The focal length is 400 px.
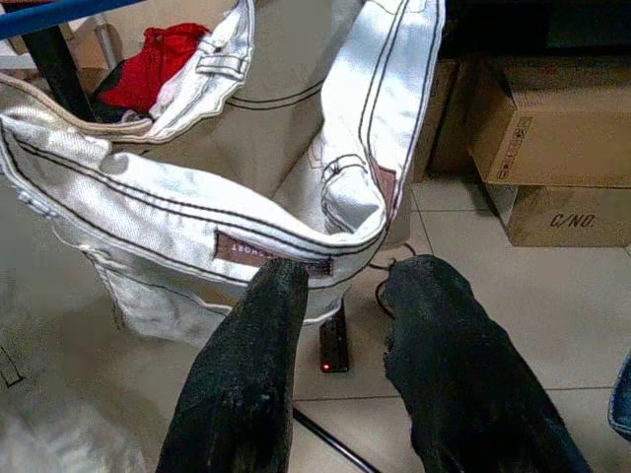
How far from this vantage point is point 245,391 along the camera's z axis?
58mm

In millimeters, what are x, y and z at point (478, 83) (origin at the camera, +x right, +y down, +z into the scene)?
(408, -368, 975)

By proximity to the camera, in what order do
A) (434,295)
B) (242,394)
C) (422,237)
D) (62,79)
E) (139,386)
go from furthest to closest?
(422,237)
(139,386)
(62,79)
(434,295)
(242,394)

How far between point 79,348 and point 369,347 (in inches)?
25.39

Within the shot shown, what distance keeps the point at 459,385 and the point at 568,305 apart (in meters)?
1.052

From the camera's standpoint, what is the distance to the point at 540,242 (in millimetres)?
1040

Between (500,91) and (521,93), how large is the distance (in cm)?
4.7

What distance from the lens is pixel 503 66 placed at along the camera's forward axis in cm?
89.7

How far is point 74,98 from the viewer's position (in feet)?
1.216

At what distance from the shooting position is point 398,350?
0.082 meters

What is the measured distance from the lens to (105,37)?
1.250m

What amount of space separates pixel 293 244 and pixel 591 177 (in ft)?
3.208

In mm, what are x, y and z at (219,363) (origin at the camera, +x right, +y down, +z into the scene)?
(-15, 21, 64)

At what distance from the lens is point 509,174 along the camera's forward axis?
35.94 inches

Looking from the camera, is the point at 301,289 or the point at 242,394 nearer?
the point at 242,394

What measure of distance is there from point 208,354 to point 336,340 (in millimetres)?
837

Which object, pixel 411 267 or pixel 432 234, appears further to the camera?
pixel 432 234

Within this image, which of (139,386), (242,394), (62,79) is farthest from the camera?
(139,386)

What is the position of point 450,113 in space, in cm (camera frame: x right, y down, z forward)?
(37.9, -32.9, 109.9)

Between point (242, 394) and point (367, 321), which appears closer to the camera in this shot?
point (242, 394)

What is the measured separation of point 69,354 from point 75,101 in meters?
0.703

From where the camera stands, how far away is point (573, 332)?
2.900ft

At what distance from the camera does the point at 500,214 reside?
111.9 cm
